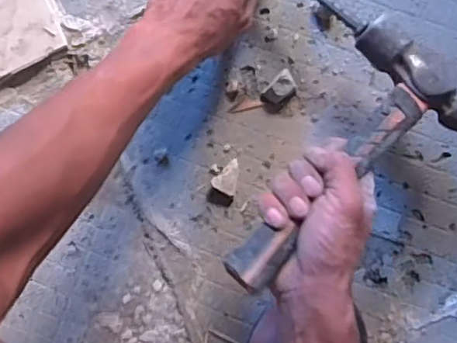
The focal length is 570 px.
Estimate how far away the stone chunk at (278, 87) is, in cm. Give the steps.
Edges: (261, 101), (290, 72)
Physical size ≈ 4.0 cm
Size in pixels = √((290 − 261)² + (101 − 72)²) = 41 px
Distance from the camera = focal length × physical size / size in pixels = 570 × 4.0 / 41 = 55.6 cm
